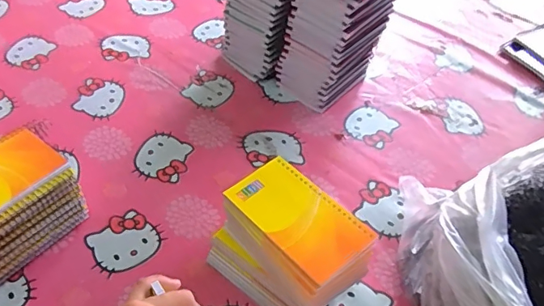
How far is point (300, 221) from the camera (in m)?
0.459
